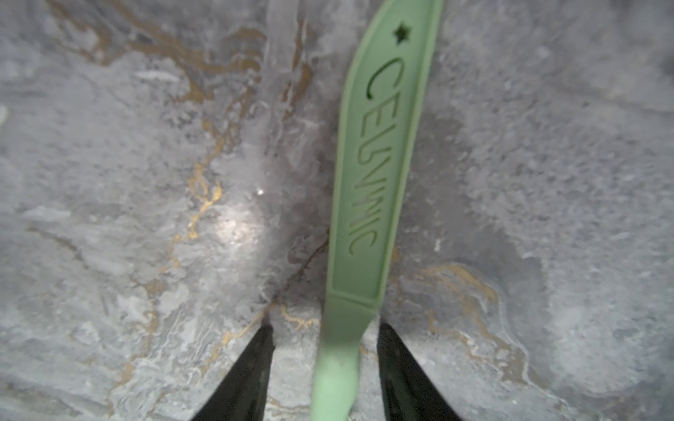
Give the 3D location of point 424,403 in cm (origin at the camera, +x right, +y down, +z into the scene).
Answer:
(2.5, 4.8, 6.1)

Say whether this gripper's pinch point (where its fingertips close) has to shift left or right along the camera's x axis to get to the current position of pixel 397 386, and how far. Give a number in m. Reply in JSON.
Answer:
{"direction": "right", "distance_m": 0.022}

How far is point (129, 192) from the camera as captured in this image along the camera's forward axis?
0.227 feet

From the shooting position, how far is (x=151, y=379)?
10.3 centimetres

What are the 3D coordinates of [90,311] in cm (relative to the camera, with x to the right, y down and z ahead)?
(-8.8, 3.7, 8.7)

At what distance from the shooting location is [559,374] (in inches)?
4.18

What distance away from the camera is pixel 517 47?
0.183ft

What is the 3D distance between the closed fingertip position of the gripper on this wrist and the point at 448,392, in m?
0.066

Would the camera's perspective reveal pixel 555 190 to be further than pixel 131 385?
No

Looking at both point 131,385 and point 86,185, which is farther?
point 131,385

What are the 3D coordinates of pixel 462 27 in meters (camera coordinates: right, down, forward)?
(0.031, -0.038, 0.054)

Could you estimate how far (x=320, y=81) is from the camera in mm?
58

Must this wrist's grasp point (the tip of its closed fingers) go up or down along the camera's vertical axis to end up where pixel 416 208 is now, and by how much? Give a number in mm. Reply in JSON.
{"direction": "up", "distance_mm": 50}

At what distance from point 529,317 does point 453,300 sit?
33 millimetres

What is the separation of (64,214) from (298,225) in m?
0.071

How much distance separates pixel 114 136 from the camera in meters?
0.063

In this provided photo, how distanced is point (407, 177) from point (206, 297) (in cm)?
7.9

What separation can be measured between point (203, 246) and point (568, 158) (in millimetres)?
112

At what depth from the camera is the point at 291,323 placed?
0.091 metres

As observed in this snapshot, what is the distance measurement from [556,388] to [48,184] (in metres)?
0.211

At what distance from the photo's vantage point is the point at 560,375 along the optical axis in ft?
0.349

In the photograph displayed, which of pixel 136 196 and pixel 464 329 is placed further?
pixel 464 329

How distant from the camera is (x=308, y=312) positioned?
89 millimetres

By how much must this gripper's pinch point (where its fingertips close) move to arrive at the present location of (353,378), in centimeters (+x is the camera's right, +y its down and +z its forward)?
(1.1, 1.7, 0.4)

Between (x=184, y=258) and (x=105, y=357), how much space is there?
64 millimetres
